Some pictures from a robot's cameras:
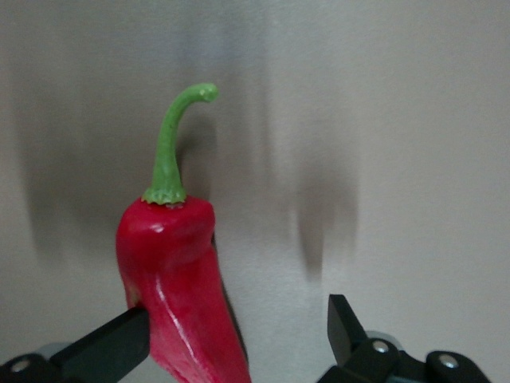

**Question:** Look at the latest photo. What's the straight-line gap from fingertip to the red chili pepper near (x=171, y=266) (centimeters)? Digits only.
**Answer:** 5.6

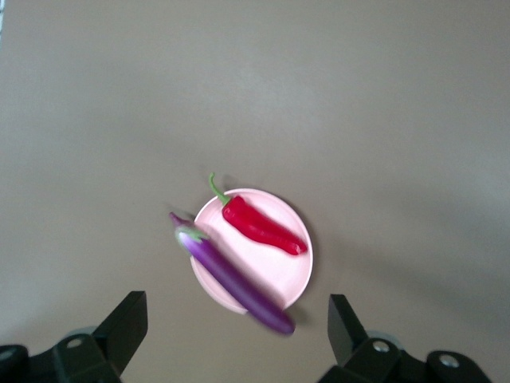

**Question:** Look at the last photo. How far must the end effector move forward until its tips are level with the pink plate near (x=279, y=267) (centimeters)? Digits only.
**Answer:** 30.8

